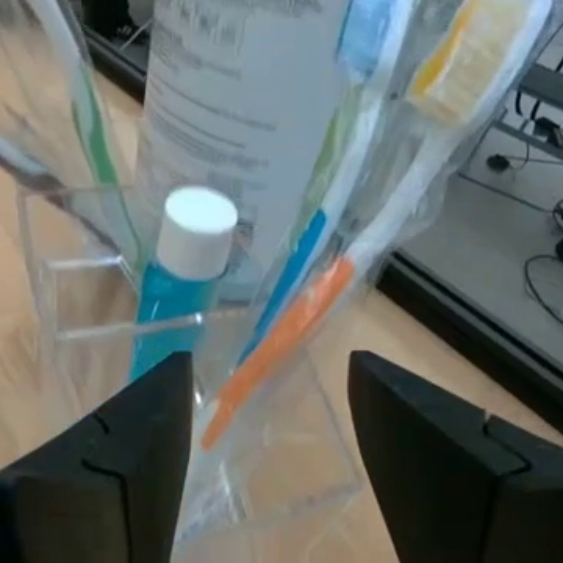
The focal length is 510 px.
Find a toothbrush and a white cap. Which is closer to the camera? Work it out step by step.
Toothbrush: at (463, 78), depth ~ 10.5 cm
White cap: at (199, 210), depth ~ 14.9 cm
Comparison: 10.5 < 14.9
Answer: toothbrush
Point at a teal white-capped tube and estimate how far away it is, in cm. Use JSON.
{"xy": [185, 271], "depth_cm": 15.4}
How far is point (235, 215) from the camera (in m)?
0.15
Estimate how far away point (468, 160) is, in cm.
260.6
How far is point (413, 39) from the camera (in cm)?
13.2
